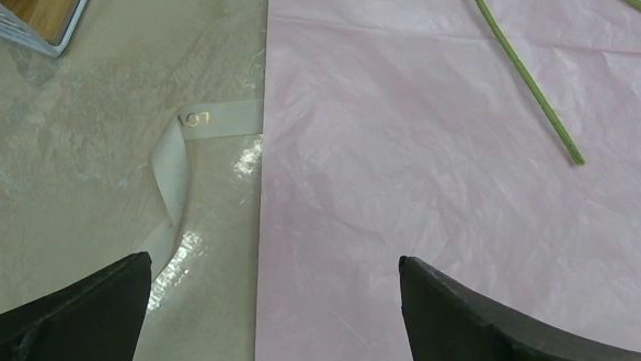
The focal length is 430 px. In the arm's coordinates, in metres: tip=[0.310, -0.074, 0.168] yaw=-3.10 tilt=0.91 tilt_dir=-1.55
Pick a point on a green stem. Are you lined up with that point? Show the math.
Green stem: pixel (559, 127)
Going straight down, the gripper lands at: (277, 244)
Gap right in the image ≈ 0.209 m
Gap up in the image ≈ 0.085 m
Image right, in the arm's axes = (cos(yaw), sin(yaw)) = (cos(-3.10), sin(-3.10)) = (-0.999, -0.042)
Image up, in the arm's axes = (-sin(yaw), cos(yaw)) = (0.042, -0.999)
Move = gap right * image right + gap up * image up = 0.209 * (-0.999, -0.042) + 0.085 * (0.042, -0.999) = (-0.205, -0.094) m
Target = tip + move = (0.310, -0.074) + (-0.205, -0.094) = (0.105, -0.168) m
Length of the move = sqrt((-0.205)^2 + (-0.094)^2) = 0.226 m
Lined up (within 0.02 m)? 0.226 >= 0.02, so no
